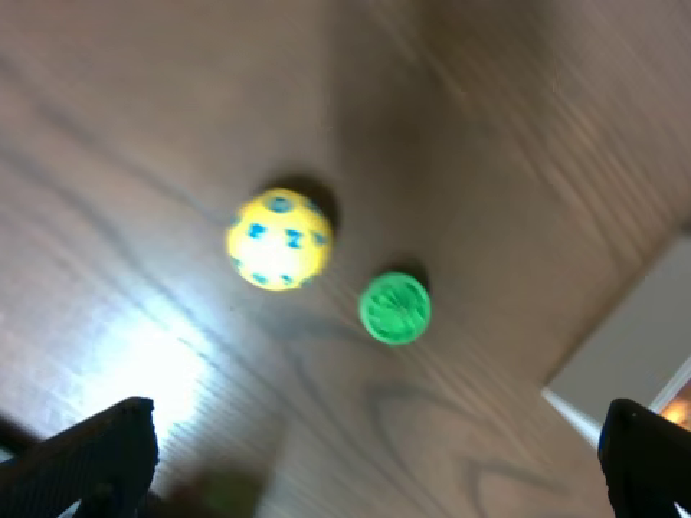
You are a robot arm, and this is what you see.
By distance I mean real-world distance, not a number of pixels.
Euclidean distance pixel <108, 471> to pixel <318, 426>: 0.301 metres
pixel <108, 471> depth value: 0.082 metres
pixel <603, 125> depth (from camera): 0.377 metres
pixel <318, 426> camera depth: 0.367 metres
